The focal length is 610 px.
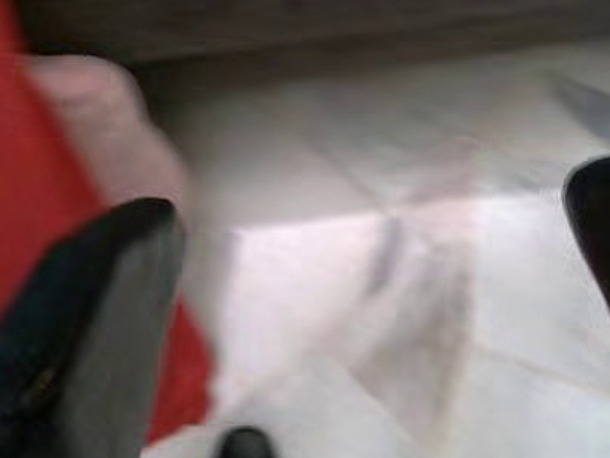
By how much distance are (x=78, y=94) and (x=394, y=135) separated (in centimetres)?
47.0

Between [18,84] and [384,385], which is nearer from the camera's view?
[18,84]

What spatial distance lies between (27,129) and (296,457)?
1.501 ft

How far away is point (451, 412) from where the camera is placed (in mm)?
643

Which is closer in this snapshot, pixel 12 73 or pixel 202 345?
pixel 12 73

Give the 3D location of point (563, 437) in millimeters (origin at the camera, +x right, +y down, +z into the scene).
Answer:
(271, 219, 636)

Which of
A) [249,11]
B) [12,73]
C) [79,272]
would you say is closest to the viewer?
[79,272]

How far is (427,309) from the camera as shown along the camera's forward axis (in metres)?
0.67

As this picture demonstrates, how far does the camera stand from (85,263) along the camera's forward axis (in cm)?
7.0

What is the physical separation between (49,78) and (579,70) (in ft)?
2.35

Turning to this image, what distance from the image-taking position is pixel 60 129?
1.098 feet

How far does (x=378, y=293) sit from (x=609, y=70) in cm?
47.4

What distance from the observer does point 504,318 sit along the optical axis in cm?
66.5

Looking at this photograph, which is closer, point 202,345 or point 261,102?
point 202,345

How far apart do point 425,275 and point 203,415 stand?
286mm

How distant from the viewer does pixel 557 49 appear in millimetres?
825

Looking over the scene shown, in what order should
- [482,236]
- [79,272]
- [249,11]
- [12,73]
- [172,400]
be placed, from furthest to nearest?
[482,236]
[172,400]
[249,11]
[12,73]
[79,272]

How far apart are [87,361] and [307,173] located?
0.69 metres

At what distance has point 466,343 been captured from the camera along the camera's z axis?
659 mm

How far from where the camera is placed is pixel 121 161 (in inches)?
17.56

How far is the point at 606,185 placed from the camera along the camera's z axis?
9.0 centimetres

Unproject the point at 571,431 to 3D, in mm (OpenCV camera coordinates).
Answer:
(281, 213, 637)

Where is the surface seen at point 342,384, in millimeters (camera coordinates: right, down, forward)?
(40, 167, 651)
